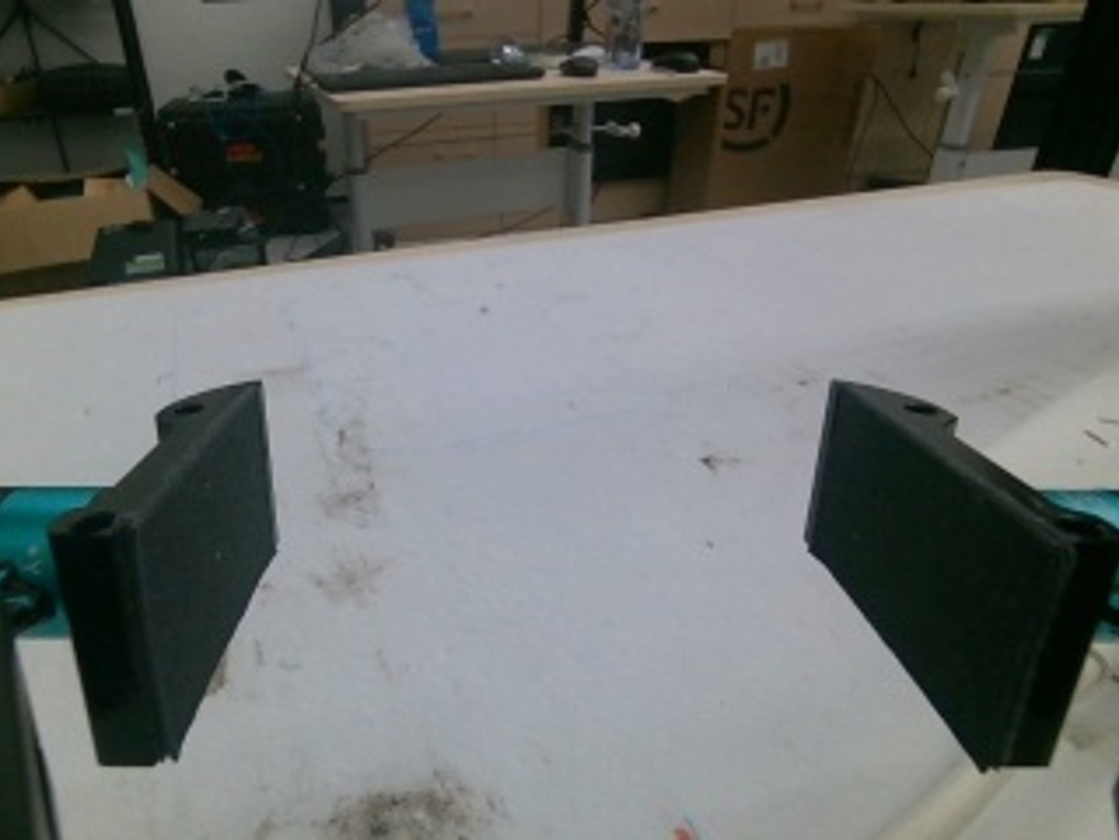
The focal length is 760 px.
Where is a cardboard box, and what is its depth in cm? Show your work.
Pixel: (767, 134)
Edge pixels: (681, 120), (859, 114)
Size in pixels = √((859 − 681)² + (120 − 114)²) = 178 px
Physical size ≈ 61.2 cm
Depth = focal length × physical size ÷ size in pixels = 760 × 61.2 ÷ 178 = 261.3 cm
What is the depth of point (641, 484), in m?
0.246
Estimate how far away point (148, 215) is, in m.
2.257
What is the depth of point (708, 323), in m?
0.357
